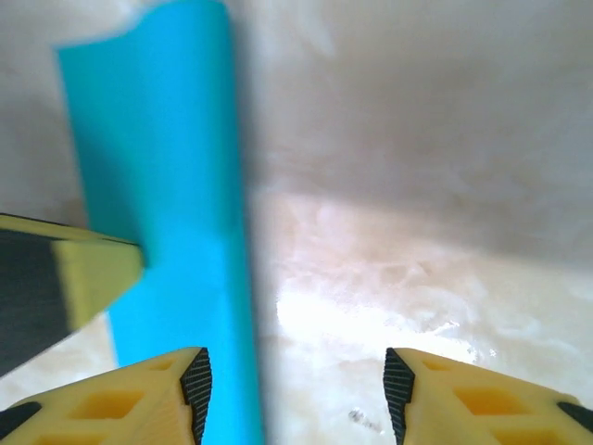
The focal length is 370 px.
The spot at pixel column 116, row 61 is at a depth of 5.7 inches.
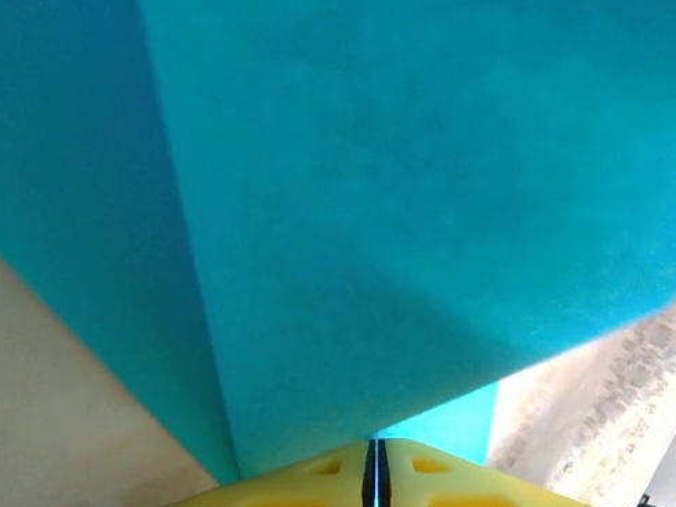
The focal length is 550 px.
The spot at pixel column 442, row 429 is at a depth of 4.6 inches.
